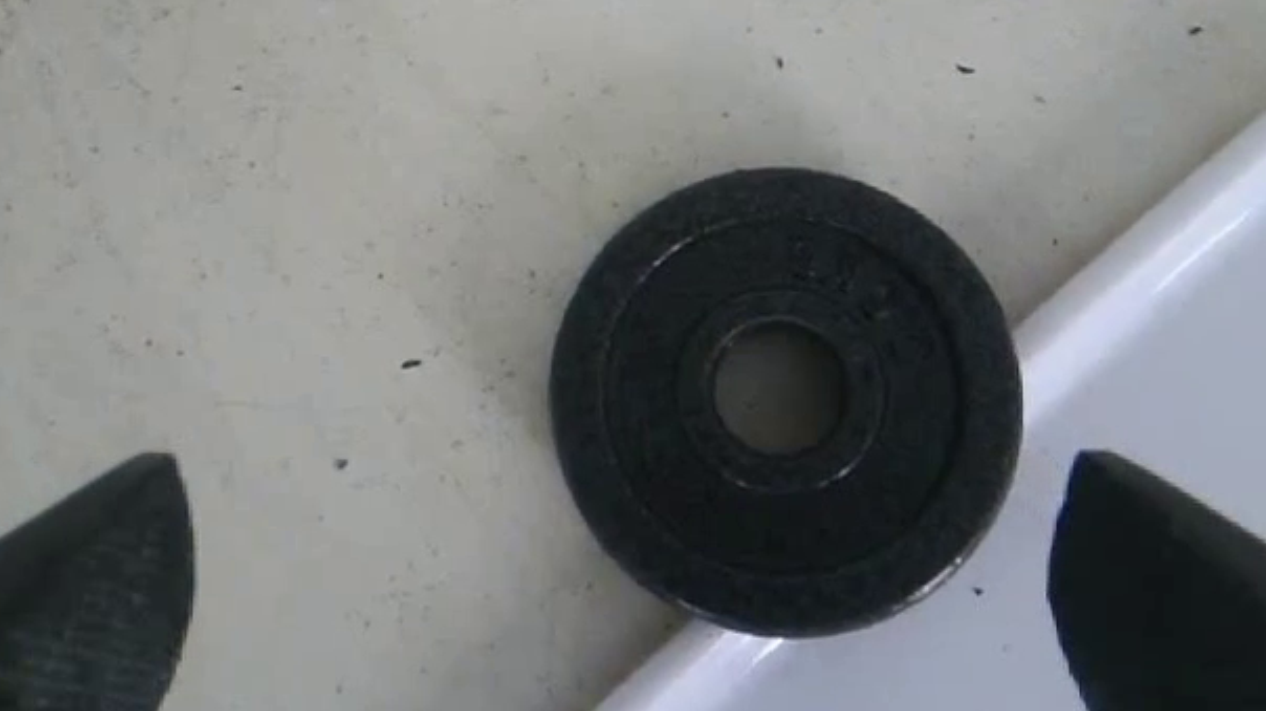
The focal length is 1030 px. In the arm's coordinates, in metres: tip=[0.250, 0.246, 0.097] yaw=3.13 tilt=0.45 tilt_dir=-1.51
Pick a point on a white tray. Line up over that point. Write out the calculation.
White tray: pixel (973, 693)
Spot straight below the gripper: (636, 450)
Gap right in the picture ≈ 0.070 m
Gap up in the picture ≈ -0.048 m
Picture right, in the arm's axes = (cos(yaw), sin(yaw)) = (cos(3.13), sin(3.13)) = (-1.000, 0.012)
Picture up, in the arm's axes = (-sin(yaw), cos(yaw)) = (-0.012, -1.000)
Move = gap right × picture right + gap up × picture up = 0.070 × (-1.000, 0.012) + (-0.048) × (-0.012, -1.000) = (-0.069, 0.049) m
New position = tip + move = (0.250, 0.246) + (-0.069, 0.049) = (0.181, 0.295) m
Length of the move = √((-0.069)² + 0.049²) = 0.085 m
Lined up before the move (within 0.02 m)? 0.085 ≥ 0.02, so no
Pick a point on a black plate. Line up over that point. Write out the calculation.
Black plate: pixel (659, 420)
Spot straight below the gripper: (636, 450)
Gap right in the picture ≈ 0.004 m
Gap up in the picture ≈ 0.006 m
Picture right, in the arm's axes = (cos(yaw), sin(yaw)) = (cos(3.13), sin(3.13)) = (-1.000, 0.012)
Picture up, in the arm's axes = (-sin(yaw), cos(yaw)) = (-0.012, -1.000)
Move = gap right × picture right + gap up × picture up = 0.004 × (-1.000, 0.012) + 0.006 × (-0.012, -1.000) = (-0.004, -0.006) m
New position = tip + move = (0.250, 0.246) + (-0.004, -0.006) = (0.246, 0.240) m
Length of the move = √((-0.004)² + (-0.006)²) = 0.007 m
Lined up before the move (within 0.02 m)? 0.007 < 0.02, so yes
